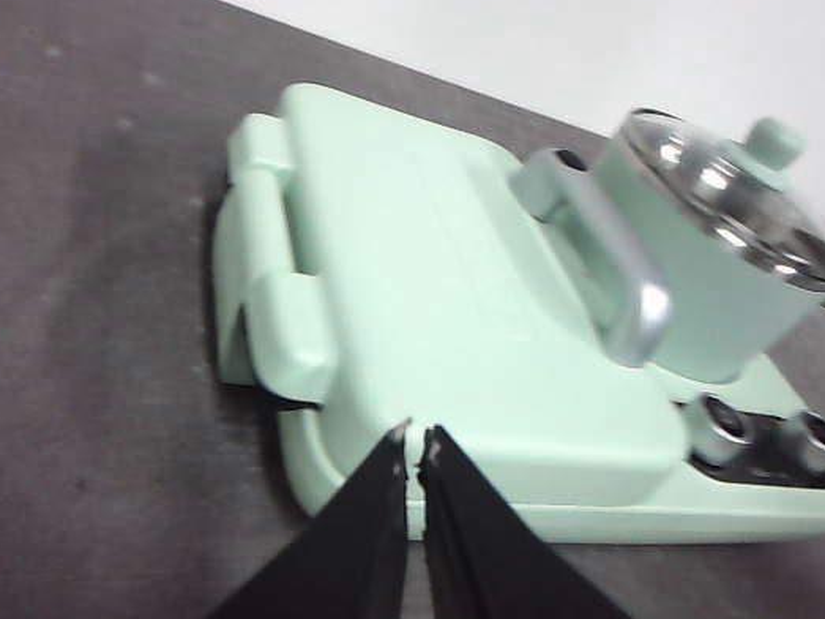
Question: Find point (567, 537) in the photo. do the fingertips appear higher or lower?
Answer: Higher.

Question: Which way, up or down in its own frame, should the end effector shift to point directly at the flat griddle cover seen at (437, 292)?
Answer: Down.

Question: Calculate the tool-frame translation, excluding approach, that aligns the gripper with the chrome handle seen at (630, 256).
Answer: Right 9.9 cm, down 3.6 cm.

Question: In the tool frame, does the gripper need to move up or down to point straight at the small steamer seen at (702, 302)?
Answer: Down.

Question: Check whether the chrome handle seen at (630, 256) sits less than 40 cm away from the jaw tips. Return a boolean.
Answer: True

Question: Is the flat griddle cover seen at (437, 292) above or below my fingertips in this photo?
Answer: Above.

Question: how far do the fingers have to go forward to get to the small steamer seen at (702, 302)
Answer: About 25.5 cm.

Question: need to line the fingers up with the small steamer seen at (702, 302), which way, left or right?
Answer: Right.

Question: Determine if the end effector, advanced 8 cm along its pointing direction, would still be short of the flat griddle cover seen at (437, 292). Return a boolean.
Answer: True

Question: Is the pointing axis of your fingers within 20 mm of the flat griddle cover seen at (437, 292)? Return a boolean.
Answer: False

